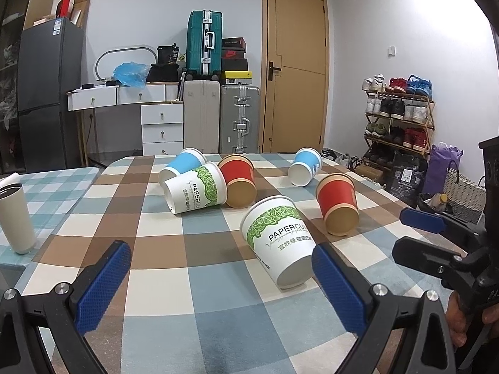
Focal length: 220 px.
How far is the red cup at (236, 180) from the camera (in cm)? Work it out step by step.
Actual size ~ 4.9 cm
Edges: (226, 183), (254, 177)
Apparent size = sqrt((254 - 226)**2 + (183 - 177)**2) = 29 px
Depth = focal length * actual size / apparent size = 220 * 4.9 / 29 = 37.2 cm
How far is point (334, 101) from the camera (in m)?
2.41
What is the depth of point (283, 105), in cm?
237.8
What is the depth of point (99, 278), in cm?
7.4
